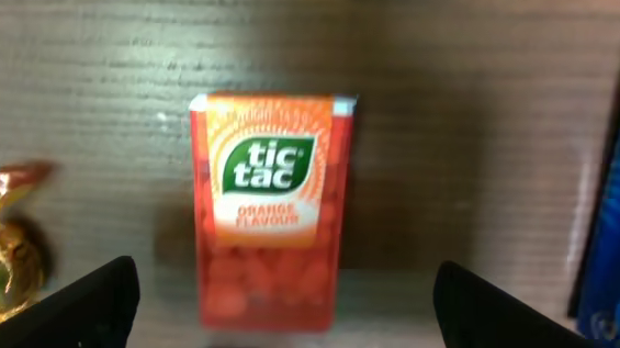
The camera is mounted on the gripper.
If the blue mint pack switched sides relative to the gripper, would it end up on the camera's right?
Answer:
no
If you kept only the pixel columns with index below width / 2, would the blue mint pack still be visible?
Answer:
no
